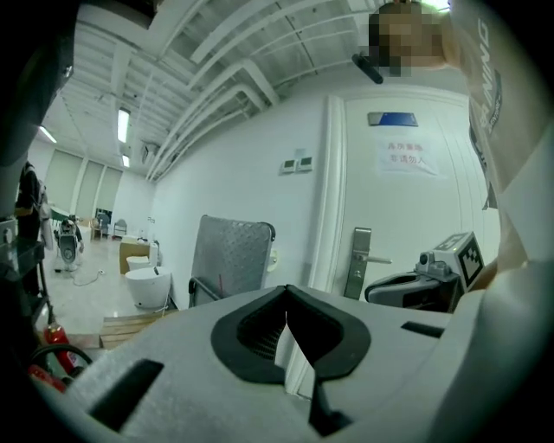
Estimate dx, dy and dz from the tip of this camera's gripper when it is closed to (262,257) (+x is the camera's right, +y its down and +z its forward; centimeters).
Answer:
(-7.9, 9.2, 41.6)

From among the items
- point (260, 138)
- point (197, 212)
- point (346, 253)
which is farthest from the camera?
point (197, 212)

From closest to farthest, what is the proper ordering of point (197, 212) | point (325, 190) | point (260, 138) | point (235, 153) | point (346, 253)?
1. point (346, 253)
2. point (325, 190)
3. point (260, 138)
4. point (235, 153)
5. point (197, 212)

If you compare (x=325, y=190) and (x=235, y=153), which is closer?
(x=325, y=190)

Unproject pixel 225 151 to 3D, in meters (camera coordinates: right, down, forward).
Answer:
(-0.582, -0.756, 1.243)

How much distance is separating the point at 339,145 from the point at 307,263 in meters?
0.646

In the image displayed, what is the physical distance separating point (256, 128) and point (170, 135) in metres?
1.611

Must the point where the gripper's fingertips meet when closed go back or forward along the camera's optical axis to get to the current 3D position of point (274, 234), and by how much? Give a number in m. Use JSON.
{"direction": "forward", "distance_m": 0.440}

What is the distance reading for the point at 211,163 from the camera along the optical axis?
4.479 feet

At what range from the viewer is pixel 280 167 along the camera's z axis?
2.657ft

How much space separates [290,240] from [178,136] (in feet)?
7.862

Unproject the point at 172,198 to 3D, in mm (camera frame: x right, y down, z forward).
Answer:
(-2049, -455, 2075)

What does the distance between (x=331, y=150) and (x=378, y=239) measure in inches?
19.59

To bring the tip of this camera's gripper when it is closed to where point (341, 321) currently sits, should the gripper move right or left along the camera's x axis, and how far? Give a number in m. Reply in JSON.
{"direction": "right", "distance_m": 0.023}

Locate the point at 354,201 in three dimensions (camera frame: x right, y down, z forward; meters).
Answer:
(0.345, -0.098, 0.554)

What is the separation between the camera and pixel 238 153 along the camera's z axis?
110.1 cm

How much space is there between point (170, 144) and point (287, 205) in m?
2.655

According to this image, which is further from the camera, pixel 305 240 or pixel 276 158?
pixel 276 158

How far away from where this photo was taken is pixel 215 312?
0.203 feet

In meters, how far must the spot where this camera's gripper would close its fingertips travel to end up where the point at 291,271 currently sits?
0.576

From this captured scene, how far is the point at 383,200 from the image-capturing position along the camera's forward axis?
19.09 inches

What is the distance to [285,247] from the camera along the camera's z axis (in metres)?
0.692

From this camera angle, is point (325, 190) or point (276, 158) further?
point (276, 158)

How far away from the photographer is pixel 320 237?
1.912ft

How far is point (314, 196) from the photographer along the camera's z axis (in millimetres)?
654

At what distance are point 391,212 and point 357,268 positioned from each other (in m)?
0.286

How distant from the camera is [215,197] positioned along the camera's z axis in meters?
1.153
